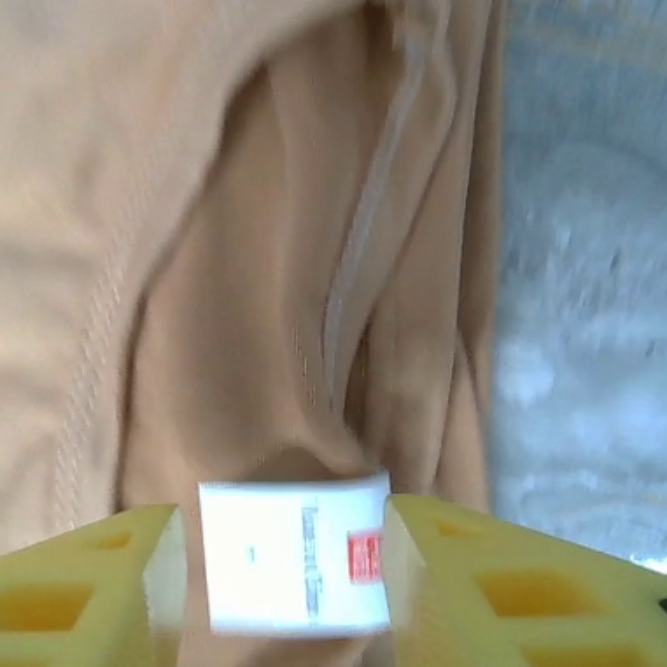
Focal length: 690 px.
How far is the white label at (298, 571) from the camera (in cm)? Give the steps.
Actual span ≈ 2.7 cm
Opposite edges: (293, 483), (302, 635)
Span in pixels = √((302 − 293)² + (635 − 483)²) = 152 px
Distance = focal length × actual span ÷ span in pixels = 690 × 2.7 ÷ 152 = 12.3 cm
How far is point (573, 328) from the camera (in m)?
0.13
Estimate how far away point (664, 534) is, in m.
0.13
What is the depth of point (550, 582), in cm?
7.1
